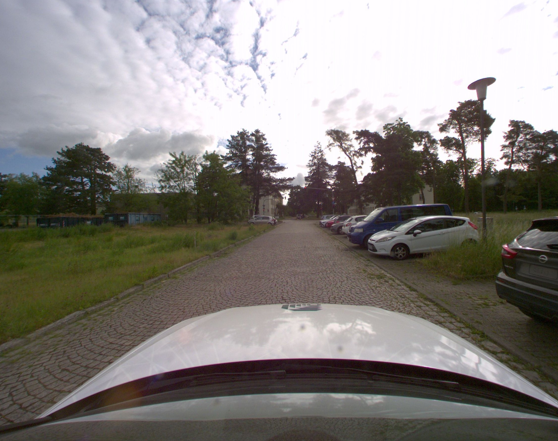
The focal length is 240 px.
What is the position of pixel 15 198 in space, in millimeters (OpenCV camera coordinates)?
(-60478, -5116, 60872)

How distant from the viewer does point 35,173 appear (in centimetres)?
6139

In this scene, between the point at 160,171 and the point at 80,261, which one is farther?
the point at 160,171

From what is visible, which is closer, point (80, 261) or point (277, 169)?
point (80, 261)

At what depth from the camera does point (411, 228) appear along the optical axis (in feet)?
26.9

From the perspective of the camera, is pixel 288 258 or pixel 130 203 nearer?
pixel 288 258

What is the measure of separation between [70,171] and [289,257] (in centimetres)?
6741

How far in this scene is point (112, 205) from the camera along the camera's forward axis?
66232 millimetres

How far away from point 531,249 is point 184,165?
35.5 meters

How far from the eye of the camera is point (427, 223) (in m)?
9.06

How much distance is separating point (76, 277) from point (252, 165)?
1767 inches

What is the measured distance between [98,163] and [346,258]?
73.2 meters

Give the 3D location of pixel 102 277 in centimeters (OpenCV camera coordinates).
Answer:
(-444, 142, 657)

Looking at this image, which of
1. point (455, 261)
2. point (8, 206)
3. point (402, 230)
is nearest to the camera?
point (455, 261)

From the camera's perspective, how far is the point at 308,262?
7805 millimetres

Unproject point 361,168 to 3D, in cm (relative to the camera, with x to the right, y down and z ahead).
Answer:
(1755, -1076, 4891)

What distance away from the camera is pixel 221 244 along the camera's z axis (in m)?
12.4

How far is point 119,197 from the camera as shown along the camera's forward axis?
60.2m

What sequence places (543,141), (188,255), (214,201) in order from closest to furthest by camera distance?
1. (188,255)
2. (214,201)
3. (543,141)

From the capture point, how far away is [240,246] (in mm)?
13512

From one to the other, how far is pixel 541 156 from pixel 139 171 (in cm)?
8761

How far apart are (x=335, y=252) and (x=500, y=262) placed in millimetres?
6859

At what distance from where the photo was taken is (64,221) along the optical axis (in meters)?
28.1
